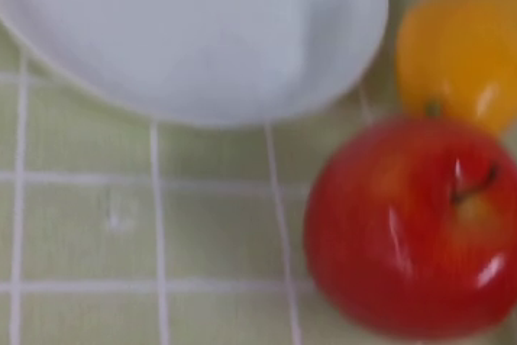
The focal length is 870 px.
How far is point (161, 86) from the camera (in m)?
0.341
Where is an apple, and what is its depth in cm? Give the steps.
Position in the image: (423, 228)
Edge pixels: (422, 118), (422, 339)
Size in the image = 339 - 118 = 221 px
Actual size ≈ 7.4 cm
Distance from the camera = focal length × actual size / size in the image = 870 × 7.4 / 221 = 29.1 cm
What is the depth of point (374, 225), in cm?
27.6
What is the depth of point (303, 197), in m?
0.342
